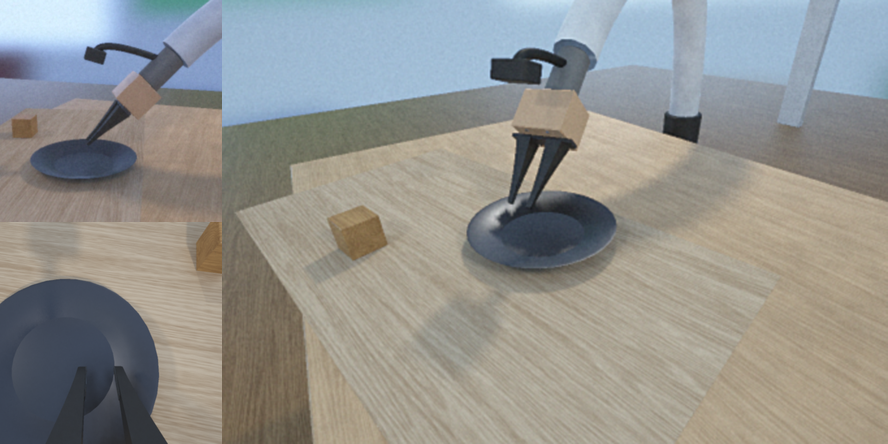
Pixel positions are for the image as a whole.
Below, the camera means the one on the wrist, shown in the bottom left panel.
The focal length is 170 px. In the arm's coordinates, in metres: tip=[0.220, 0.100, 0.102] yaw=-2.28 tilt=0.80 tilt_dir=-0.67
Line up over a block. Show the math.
Block: pixel (221, 248)
Spot straight below the gripper: (100, 370)
Offset right in the picture ≈ 0.134 m
Offset up in the picture ≈ 0.124 m
Picture right, in the arm's axes = (cos(yaw), sin(yaw)) = (cos(-2.28), sin(-2.28)) = (-0.651, -0.759)
Picture up, in the arm's axes = (-sin(yaw), cos(yaw)) = (0.759, -0.651)
Move = offset right · picture right + offset up · picture up = 0.134 · (-0.651, -0.759) + 0.124 · (0.759, -0.651) = (0.007, -0.182) m
Goal = tip + move = (0.220, 0.100) + (0.007, -0.182) = (0.227, -0.082) m
Distance to move = √(0.007² + (-0.182)²) = 0.182 m
Already lined up (within 0.02 m)? 0.182 ≥ 0.02, so no
